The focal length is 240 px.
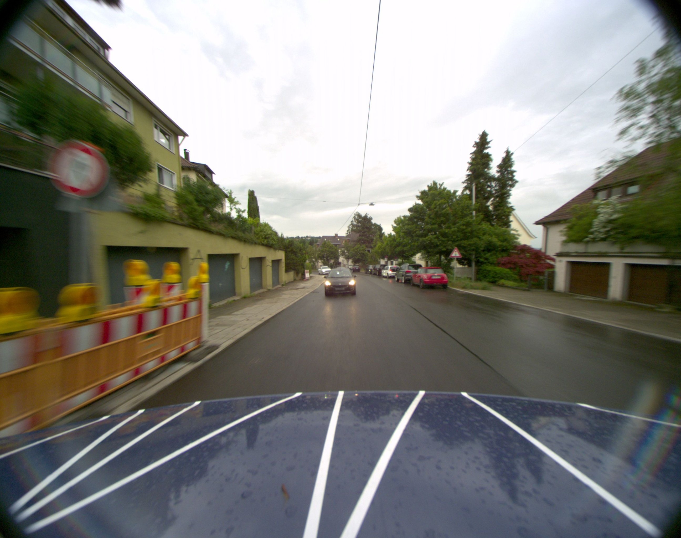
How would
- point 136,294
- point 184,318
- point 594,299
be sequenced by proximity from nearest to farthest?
point 184,318, point 136,294, point 594,299

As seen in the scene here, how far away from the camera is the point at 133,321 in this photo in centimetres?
301

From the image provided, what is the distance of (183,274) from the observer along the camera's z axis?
803cm

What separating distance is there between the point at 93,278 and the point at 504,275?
21600mm

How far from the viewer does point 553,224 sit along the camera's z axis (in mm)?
22237

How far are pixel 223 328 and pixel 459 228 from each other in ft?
55.7

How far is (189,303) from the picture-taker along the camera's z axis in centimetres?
394

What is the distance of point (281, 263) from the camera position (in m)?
19.5

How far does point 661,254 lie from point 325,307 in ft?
46.3

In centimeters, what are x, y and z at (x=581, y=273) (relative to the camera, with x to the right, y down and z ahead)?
(1367, 11, 1366)

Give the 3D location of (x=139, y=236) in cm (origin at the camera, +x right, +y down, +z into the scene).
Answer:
(-518, -91, 612)

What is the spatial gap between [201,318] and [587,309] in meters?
12.9

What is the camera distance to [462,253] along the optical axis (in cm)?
1811

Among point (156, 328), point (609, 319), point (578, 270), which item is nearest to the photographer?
point (156, 328)

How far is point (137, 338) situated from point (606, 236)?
1815 cm

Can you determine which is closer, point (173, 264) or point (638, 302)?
point (173, 264)

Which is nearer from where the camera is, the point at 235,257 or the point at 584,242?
the point at 235,257

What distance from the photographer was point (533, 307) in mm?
9221

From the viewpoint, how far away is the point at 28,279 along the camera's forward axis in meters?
3.76

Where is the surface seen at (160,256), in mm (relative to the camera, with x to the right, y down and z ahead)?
(-5481, -460, 7213)

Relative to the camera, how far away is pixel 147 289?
6763mm

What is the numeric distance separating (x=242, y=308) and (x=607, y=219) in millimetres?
17236

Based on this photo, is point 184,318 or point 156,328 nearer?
point 156,328
